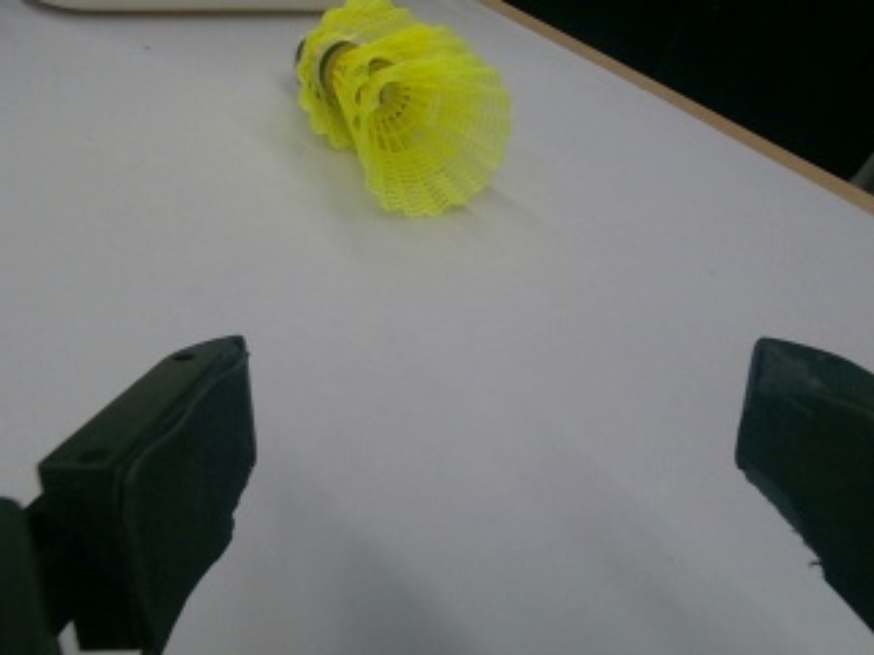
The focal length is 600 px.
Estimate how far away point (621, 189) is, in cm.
30.1
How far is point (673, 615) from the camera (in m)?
0.143
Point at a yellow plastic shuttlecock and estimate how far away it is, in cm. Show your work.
Location: (402, 94)
Endpoints: (353, 147), (465, 47)
Span in pixels = √((465 − 353)² + (147 − 47)²) = 150 px
Real span ≈ 5.9 cm
Distance from the camera = focal length × real span / span in pixels = 600 × 5.9 / 150 = 23.6 cm
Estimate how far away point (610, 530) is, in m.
0.156
